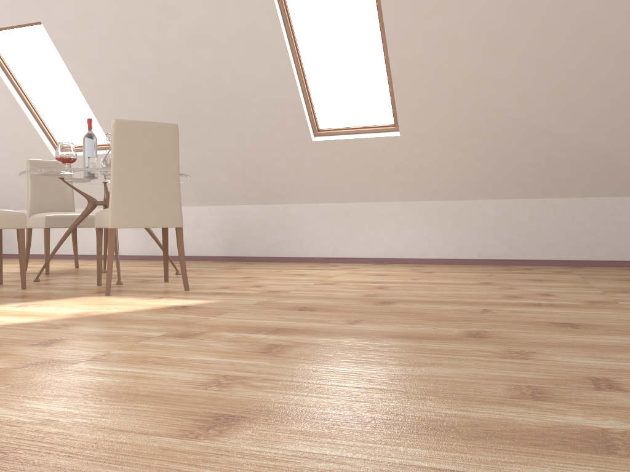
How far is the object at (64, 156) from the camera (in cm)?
364.3
